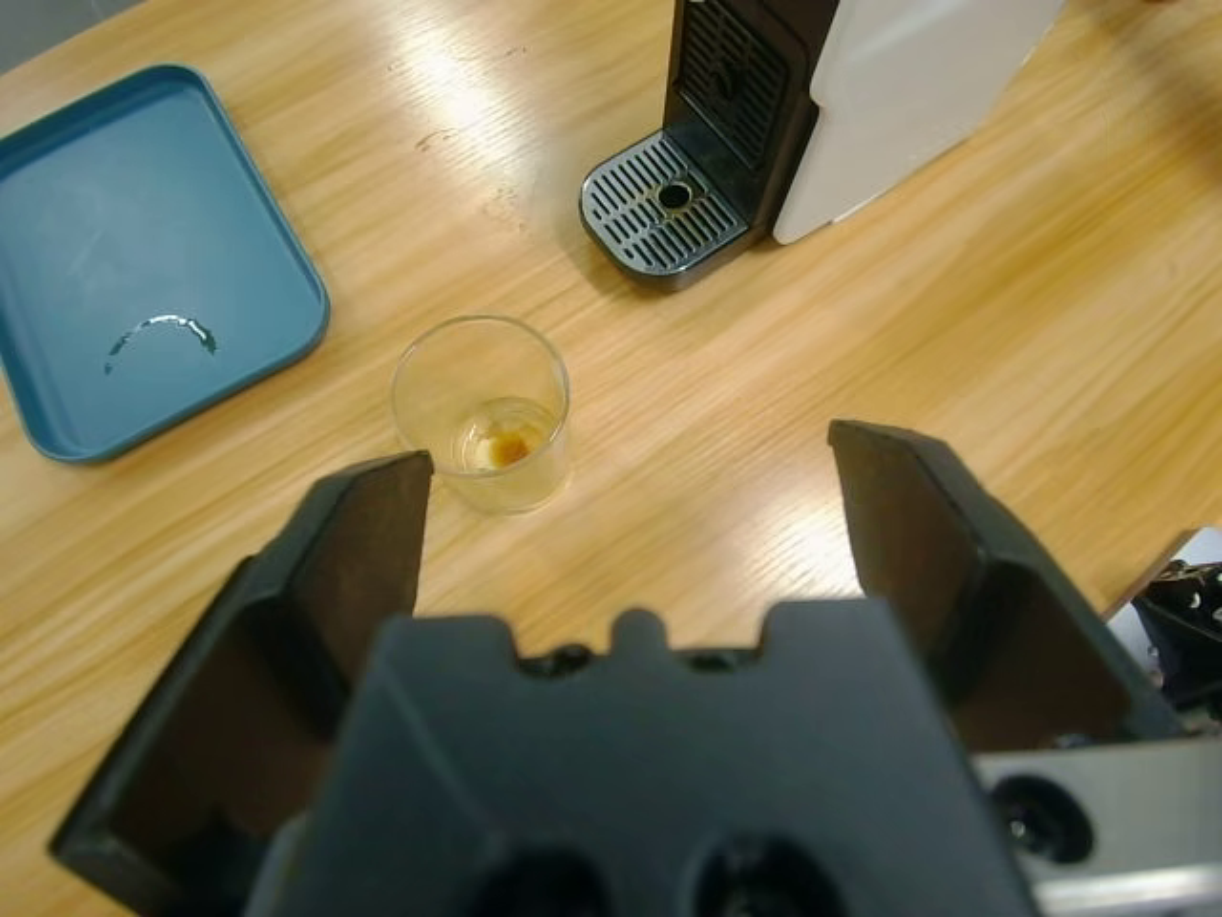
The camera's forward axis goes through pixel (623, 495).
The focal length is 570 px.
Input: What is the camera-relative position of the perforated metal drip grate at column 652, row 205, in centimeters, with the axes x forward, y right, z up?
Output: (32.4, 1.6, 16.6)
